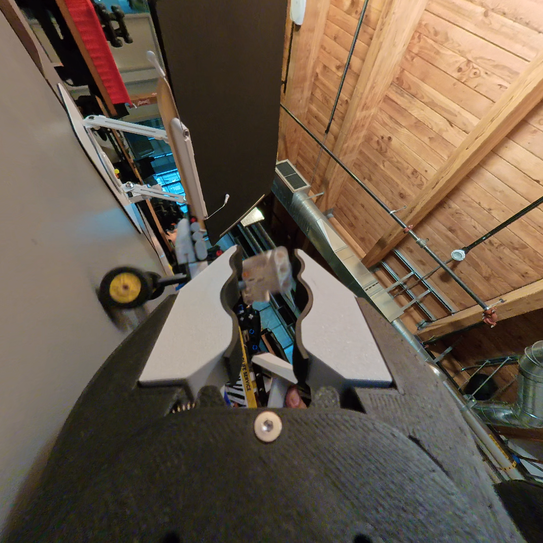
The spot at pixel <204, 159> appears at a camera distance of 0.4 metres.
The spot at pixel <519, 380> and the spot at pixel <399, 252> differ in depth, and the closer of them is the spot at pixel <519, 380>.
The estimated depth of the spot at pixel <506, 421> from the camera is 2.0 metres.
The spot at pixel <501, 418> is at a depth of 2.1 metres.
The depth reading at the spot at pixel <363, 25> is 2.4 metres.
